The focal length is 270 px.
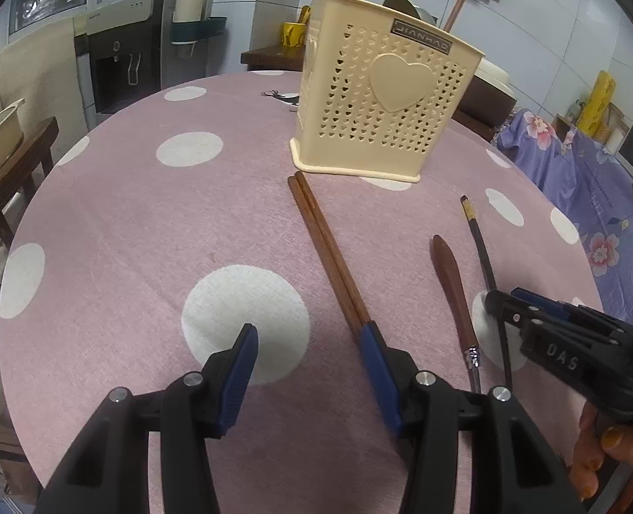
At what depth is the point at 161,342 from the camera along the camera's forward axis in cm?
11.7

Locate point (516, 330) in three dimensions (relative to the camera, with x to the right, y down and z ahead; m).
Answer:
(0.163, 0.059, 0.166)

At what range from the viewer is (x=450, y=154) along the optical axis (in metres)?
0.342

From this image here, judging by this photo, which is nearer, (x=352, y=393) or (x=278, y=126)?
(x=352, y=393)

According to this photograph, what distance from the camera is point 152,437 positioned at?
86 mm

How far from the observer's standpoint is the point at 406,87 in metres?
0.171

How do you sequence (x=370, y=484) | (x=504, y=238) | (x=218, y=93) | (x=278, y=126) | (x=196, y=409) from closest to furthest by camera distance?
(x=196, y=409), (x=370, y=484), (x=504, y=238), (x=278, y=126), (x=218, y=93)

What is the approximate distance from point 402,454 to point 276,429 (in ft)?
0.217

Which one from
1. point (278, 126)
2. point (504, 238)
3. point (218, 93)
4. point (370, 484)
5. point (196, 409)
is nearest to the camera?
point (196, 409)

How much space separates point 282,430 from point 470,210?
260mm

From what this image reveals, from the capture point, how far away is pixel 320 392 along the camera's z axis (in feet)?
0.393

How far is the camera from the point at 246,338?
0.329ft

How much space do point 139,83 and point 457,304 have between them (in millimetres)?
889

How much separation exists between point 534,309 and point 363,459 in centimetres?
12.8

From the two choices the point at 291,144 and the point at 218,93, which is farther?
the point at 218,93

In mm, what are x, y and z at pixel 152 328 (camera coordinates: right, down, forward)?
(-88, 39, 120)

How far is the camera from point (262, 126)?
10.85 inches

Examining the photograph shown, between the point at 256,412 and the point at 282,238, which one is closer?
the point at 256,412

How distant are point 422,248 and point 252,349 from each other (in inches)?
5.97

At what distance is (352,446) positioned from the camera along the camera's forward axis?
10.4 cm

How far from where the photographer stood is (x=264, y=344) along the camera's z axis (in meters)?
0.130

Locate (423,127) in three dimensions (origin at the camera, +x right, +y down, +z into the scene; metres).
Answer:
(0.096, -0.117, 0.207)

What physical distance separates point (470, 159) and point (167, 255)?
0.424 meters
